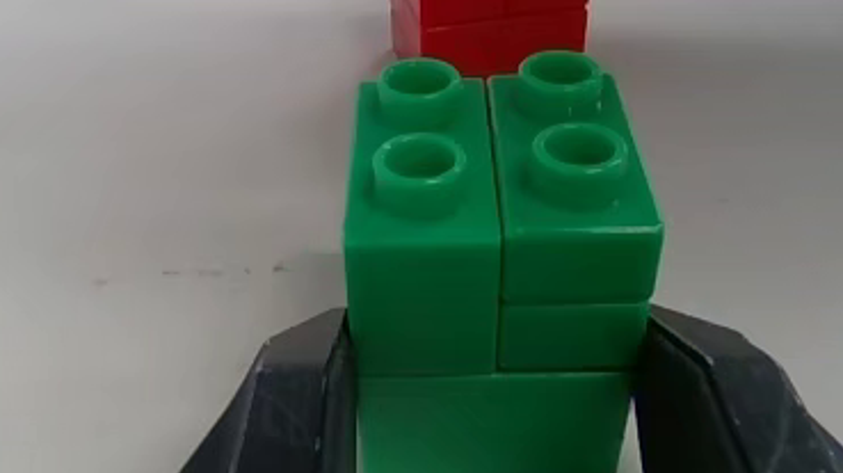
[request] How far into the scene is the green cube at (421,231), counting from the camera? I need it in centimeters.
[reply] About 9.1cm.
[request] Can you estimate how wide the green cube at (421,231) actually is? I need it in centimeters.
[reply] I'd estimate 1.5cm.
